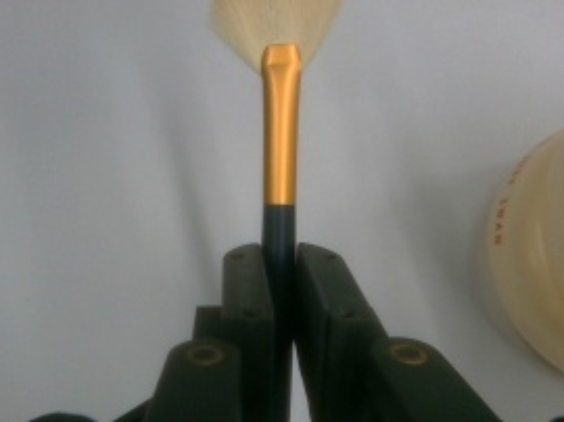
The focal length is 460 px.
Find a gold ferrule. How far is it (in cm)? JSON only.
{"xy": [280, 63], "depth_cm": 8.6}
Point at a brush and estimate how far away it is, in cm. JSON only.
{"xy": [274, 30], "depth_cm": 8.6}
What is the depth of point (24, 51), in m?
0.208
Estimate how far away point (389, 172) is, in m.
0.194
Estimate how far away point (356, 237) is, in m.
0.188
